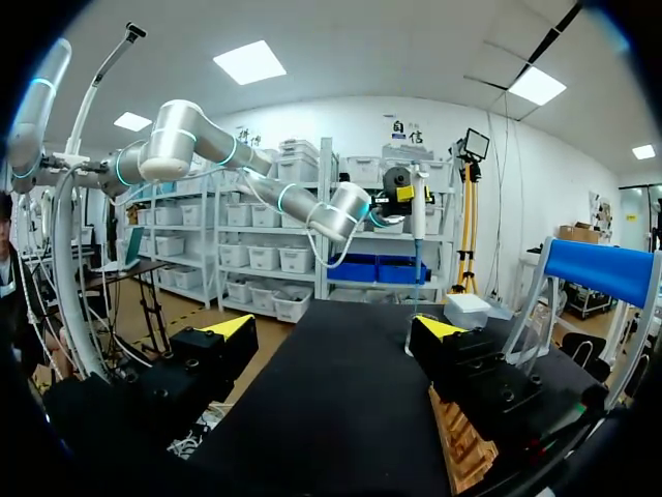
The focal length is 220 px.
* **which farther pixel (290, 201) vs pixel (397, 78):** Pixel (397, 78).
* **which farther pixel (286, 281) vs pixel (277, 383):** Pixel (286, 281).
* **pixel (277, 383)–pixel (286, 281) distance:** 2.06 metres.
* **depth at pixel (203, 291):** 2.34 metres.
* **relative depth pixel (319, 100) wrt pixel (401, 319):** 1.75 metres.
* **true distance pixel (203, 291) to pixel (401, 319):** 2.58 metres.
